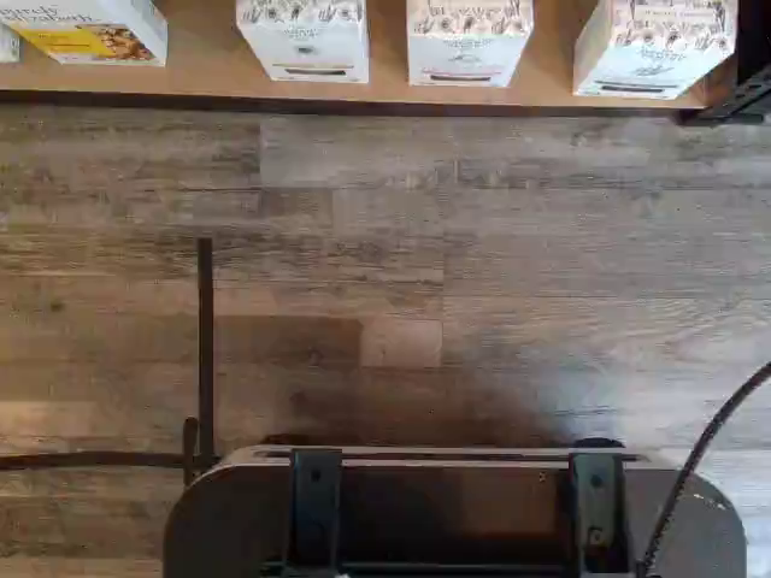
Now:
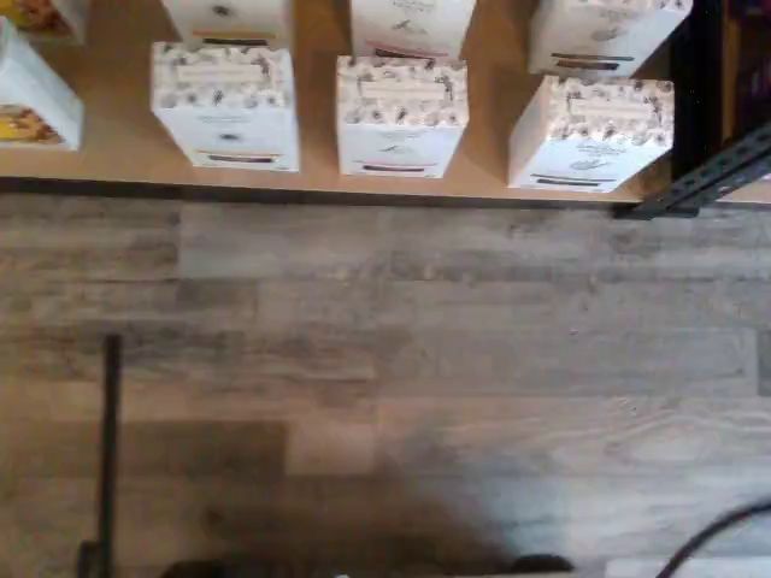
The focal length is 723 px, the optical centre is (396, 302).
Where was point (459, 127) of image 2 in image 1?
[524, 34]
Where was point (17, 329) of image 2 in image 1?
[121, 233]
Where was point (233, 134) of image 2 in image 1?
[308, 47]
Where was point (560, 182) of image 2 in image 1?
[624, 88]
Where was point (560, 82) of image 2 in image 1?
out of view
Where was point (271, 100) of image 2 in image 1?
[345, 13]
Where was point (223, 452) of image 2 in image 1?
[305, 344]
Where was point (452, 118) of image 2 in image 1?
[517, 26]
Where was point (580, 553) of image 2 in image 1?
[634, 439]
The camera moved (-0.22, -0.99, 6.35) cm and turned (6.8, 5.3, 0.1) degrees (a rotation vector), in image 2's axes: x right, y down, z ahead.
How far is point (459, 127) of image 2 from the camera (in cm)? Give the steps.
Match in image 1: (524, 34)
Lens distortion: small
With the camera's turn undone = (524, 34) rotated by (-6.8, -5.3, -0.1) degrees = (452, 130)
Shift in x = 452 - 459 = -7 px, too small to triangulate
Estimated depth ≈ 67.9 cm
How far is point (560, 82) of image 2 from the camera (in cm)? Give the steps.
Match in image 1: out of view, so can't triangulate
Estimated depth ≈ 68.0 cm
